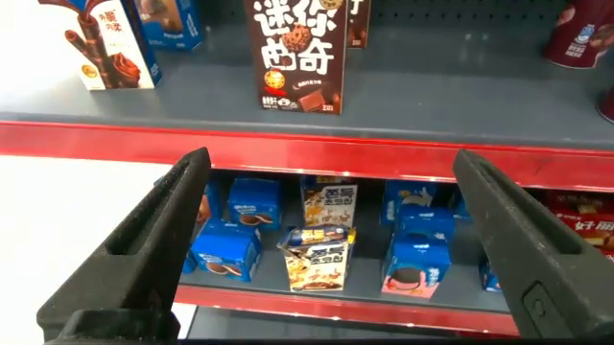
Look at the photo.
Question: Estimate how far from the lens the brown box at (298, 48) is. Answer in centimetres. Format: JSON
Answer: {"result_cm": 29.0}

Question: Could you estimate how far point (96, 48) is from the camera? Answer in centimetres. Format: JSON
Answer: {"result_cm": 34.8}

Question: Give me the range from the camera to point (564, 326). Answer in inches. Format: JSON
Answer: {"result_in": 2.7}

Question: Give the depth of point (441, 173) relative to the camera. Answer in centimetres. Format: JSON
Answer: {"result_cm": 31.6}

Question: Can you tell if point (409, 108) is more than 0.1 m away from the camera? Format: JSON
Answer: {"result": true}

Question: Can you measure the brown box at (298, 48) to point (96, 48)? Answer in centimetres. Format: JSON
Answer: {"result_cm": 23.8}

